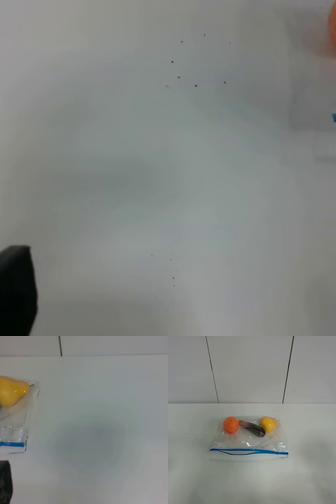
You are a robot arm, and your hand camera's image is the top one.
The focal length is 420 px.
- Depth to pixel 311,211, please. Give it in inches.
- Approximately 15.0 inches.
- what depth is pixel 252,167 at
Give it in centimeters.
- Approximately 41.6 centimeters.
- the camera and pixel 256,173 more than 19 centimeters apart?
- Yes.
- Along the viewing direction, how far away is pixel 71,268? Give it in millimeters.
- Approximately 365 millimeters.
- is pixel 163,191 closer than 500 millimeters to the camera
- Yes.
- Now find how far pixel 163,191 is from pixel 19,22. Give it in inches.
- Approximately 14.0 inches.
